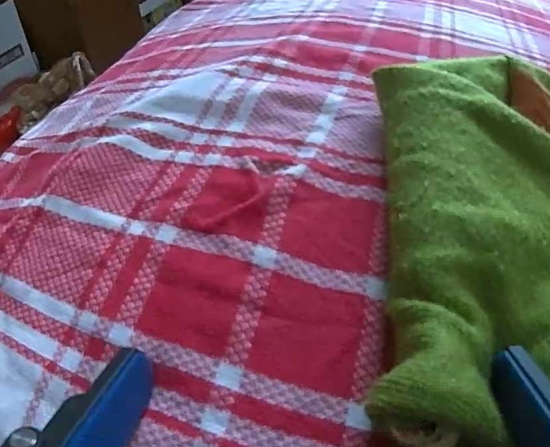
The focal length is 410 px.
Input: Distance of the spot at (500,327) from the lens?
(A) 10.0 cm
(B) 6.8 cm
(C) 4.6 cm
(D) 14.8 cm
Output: A
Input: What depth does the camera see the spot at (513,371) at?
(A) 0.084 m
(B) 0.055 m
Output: A
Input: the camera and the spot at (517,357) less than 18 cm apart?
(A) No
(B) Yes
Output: B
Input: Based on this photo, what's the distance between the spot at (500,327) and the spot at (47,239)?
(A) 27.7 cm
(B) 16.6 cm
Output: B
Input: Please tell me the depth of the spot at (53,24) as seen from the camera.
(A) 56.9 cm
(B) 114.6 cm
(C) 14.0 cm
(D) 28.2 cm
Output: B
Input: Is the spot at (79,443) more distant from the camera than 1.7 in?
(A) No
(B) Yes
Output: B
